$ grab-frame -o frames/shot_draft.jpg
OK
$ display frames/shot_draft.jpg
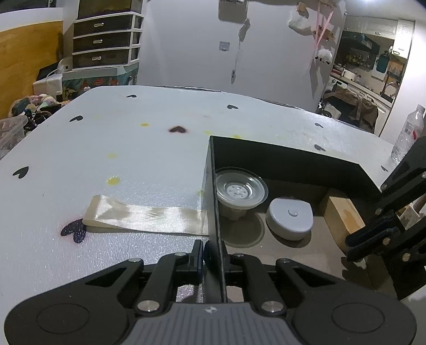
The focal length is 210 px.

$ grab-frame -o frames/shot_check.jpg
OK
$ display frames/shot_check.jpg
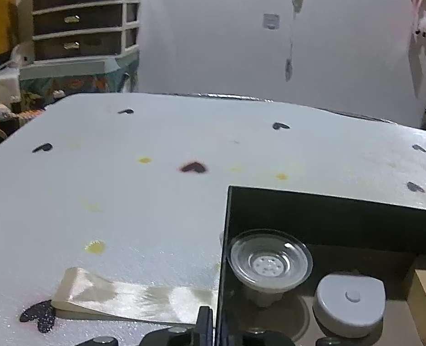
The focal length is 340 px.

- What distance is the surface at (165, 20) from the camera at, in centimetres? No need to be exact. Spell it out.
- One hundred fifteen centimetres
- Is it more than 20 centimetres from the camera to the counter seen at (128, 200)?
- Yes
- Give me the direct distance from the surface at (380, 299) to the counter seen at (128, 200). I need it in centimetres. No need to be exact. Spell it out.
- Twenty-four centimetres
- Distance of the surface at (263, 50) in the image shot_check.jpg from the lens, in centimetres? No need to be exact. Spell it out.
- One hundred sixteen centimetres
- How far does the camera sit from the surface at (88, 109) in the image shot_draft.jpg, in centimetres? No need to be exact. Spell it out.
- Thirty-nine centimetres
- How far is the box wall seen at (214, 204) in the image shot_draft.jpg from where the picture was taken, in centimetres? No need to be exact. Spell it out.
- Twelve centimetres
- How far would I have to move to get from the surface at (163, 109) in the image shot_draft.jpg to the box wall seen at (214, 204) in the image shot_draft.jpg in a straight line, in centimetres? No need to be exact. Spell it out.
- Thirty-five centimetres
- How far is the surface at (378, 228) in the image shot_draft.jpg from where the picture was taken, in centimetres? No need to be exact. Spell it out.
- Fourteen centimetres
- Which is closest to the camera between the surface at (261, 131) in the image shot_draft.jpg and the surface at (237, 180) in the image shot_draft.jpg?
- The surface at (237, 180) in the image shot_draft.jpg
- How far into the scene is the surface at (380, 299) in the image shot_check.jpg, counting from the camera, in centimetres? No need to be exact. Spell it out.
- Twenty-one centimetres
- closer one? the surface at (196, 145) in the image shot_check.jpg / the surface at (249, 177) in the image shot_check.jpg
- The surface at (249, 177) in the image shot_check.jpg
